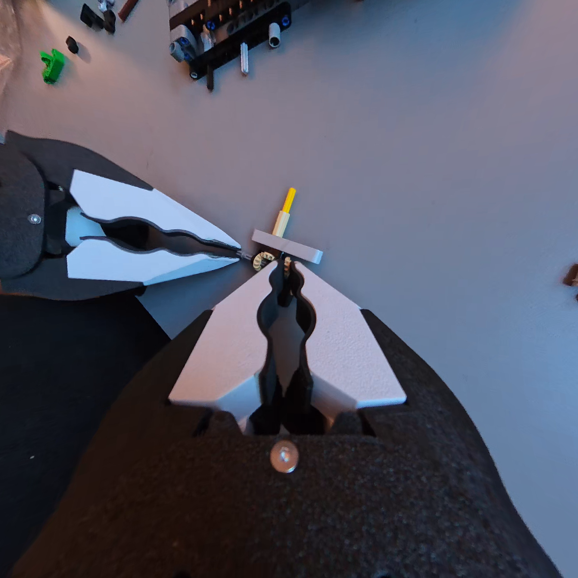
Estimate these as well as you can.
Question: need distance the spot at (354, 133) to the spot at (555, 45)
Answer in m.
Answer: 0.083

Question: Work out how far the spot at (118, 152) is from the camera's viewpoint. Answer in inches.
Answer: 9.7

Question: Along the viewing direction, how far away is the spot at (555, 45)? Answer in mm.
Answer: 100

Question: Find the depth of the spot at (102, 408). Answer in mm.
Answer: 180

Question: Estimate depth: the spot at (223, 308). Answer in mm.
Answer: 96

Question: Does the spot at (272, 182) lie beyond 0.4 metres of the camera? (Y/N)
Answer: N

